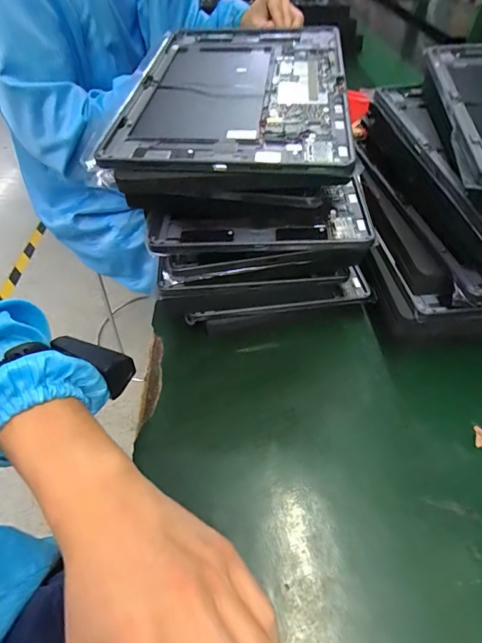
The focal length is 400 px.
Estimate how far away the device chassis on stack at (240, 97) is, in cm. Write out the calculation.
Edges: (93, 155), (354, 145)
Real size ≈ 20.8 cm
Apparent size = √((354 − 93)² + (155 − 145)²) = 261 px
Distance = focal length × real size ÷ apparent size = 400 × 20.8 ÷ 261 = 31.9 cm
